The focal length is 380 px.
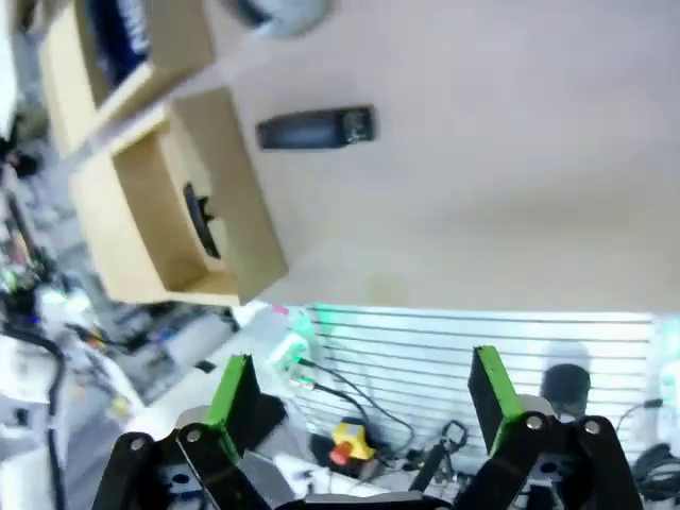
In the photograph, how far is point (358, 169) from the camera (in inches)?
14.41

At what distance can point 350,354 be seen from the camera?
2.342 feet

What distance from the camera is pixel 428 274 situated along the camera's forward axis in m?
0.38

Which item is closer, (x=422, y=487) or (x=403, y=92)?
(x=403, y=92)

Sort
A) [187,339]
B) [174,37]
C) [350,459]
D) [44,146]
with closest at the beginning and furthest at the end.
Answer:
[174,37] → [350,459] → [187,339] → [44,146]

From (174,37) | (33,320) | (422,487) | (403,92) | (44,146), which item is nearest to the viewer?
(403,92)

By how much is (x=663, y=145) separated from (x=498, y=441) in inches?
10.21

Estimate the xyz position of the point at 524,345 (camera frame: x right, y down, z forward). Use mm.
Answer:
(266, 119, 503)

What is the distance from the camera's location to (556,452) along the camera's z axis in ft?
0.27

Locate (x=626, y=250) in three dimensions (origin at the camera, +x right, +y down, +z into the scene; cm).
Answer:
(23.5, -1.0, 25.5)

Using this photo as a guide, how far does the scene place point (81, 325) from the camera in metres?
1.73

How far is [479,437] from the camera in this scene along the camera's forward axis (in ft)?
2.09

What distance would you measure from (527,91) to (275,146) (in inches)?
9.19

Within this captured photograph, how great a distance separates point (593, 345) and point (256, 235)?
465 millimetres

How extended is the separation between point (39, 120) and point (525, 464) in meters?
2.54

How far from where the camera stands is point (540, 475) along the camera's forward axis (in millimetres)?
85

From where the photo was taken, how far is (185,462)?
0.09 m

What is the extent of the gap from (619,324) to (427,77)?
1.274 ft

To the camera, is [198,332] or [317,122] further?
[198,332]

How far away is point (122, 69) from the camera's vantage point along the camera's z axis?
0.41 meters

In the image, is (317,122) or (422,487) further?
(422,487)

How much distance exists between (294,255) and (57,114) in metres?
0.51

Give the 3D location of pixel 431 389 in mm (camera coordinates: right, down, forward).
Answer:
(164, 222, 644)
